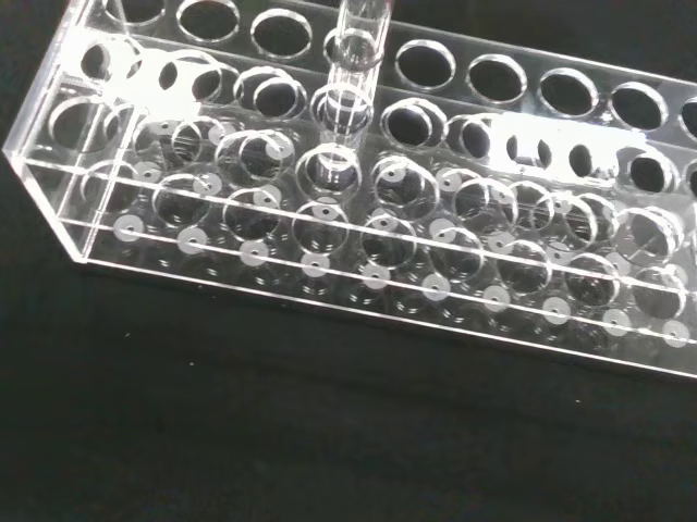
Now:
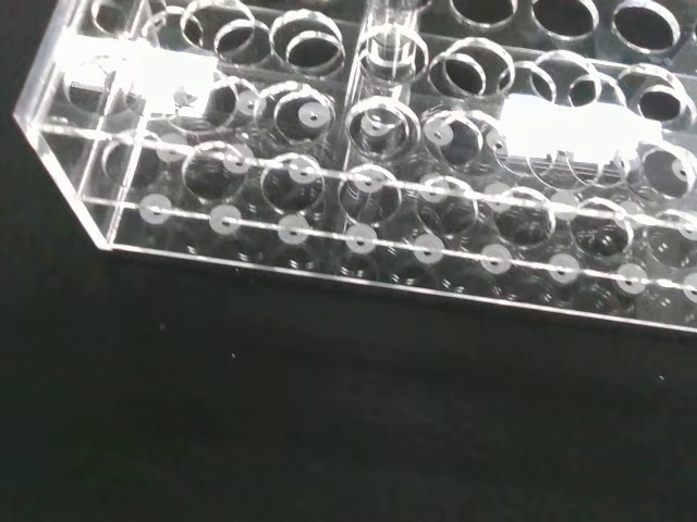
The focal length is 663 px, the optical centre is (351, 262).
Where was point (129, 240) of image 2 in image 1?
[102, 256]
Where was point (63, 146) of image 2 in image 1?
[45, 175]
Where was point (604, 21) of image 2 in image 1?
[532, 87]
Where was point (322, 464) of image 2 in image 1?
[268, 467]
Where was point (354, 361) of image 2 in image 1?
[303, 375]
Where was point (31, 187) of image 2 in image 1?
[15, 202]
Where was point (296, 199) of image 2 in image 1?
[256, 227]
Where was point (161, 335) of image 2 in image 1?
[128, 344]
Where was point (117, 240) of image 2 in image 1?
[91, 255]
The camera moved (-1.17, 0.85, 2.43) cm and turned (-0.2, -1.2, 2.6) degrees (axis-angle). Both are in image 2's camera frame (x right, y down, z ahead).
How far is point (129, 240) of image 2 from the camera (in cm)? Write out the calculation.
Same point in image 1: (102, 256)
Lens distortion: small
With the camera's turn undone = (102, 256) rotated by (0.2, 1.2, -2.6) degrees = (118, 265)
Parallax in y = 265 - 240 = 25 px
Pixels from centre = 265 - 262 = 3 px
Depth = (focal length * move down - pixels from centre * move ahead) / parallax = (663 * 0.85 - 3 * 2.43) / 25 = (563.55 - 7.29) / 25 = 556.26 / 25 = 22.3 cm
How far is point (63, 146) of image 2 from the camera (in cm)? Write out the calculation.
Same point in image 1: (45, 175)
Lens distortion: small
With the camera's turn undone = (45, 175) rotated by (0.2, 1.2, -2.6) degrees = (58, 187)
Parallax in y = 187 - 146 = 41 px
Pixels from centre = 187 - 262 = -75 px
Depth = (focal length * move down - pixels from centre * move ahead) / parallax = (663 * 0.85 - (-75) * 2.43) / 41 = (563.55 - (-182.25)) / 41 = 745.8 / 41 = 18.2 cm
